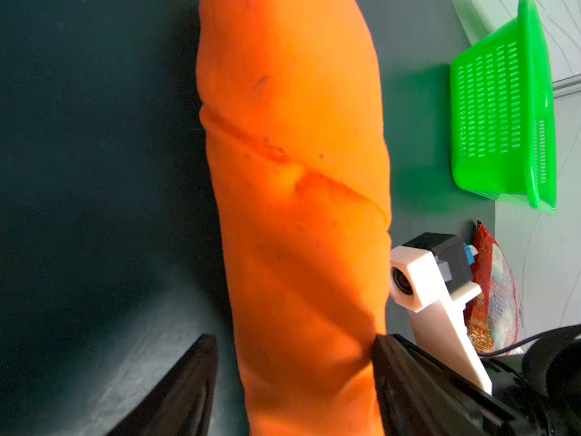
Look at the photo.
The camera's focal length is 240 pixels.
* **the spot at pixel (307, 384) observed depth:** 9.2 centimetres
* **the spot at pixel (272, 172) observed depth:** 8.1 centimetres
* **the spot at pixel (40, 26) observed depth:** 9.0 centimetres
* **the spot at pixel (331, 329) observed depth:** 8.7 centimetres
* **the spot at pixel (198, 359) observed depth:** 8.2 centimetres
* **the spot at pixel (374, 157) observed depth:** 8.5 centimetres
